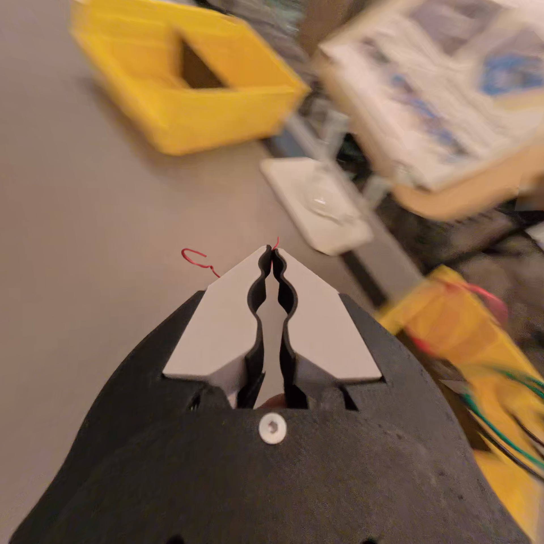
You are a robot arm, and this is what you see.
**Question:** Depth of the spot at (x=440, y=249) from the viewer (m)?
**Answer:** 2.09 m

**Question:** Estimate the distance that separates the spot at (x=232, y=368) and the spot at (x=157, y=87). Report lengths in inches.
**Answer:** 22 in

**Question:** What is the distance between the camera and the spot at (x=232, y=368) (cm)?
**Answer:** 7 cm

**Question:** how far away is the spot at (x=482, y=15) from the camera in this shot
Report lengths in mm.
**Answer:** 289 mm

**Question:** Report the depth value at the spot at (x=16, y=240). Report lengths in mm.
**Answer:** 236 mm

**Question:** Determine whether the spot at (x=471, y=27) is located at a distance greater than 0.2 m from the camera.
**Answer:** yes

